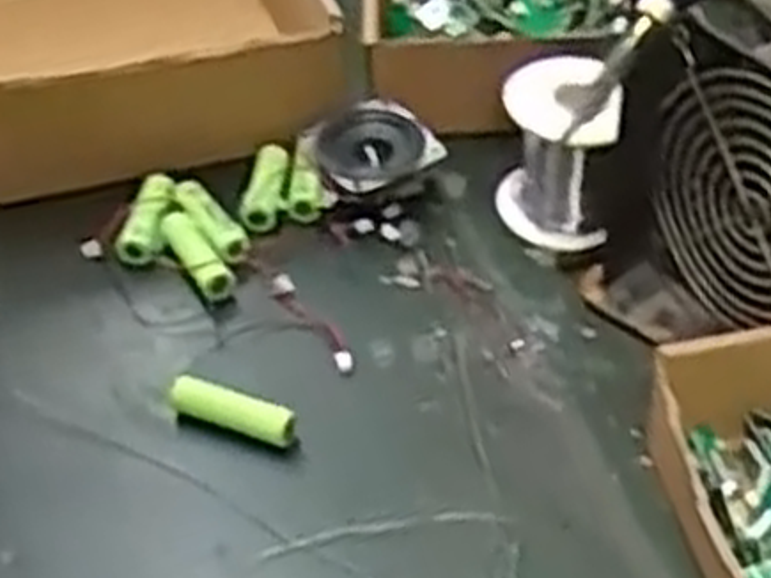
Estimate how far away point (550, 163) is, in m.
0.623
